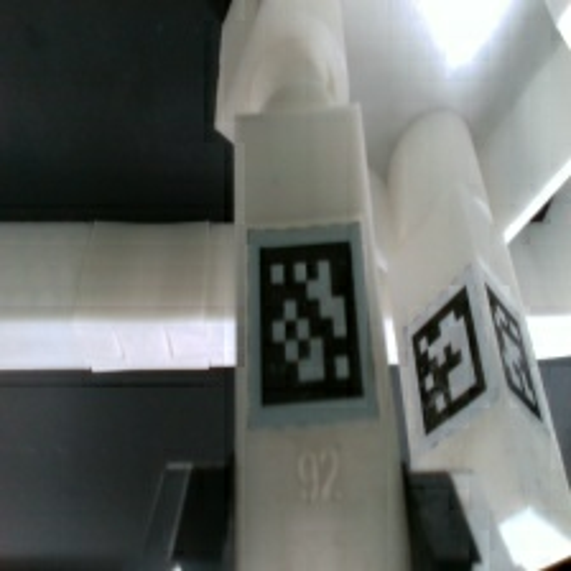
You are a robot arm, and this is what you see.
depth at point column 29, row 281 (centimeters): 15.9
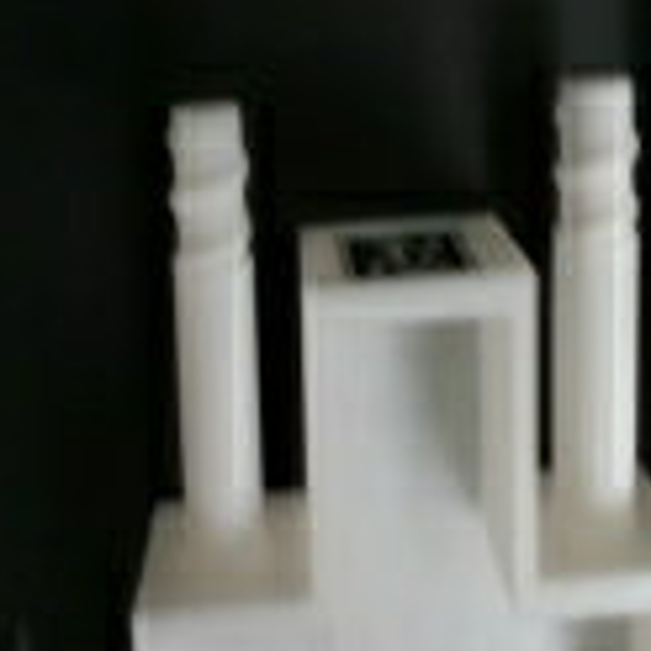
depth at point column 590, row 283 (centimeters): 15.0
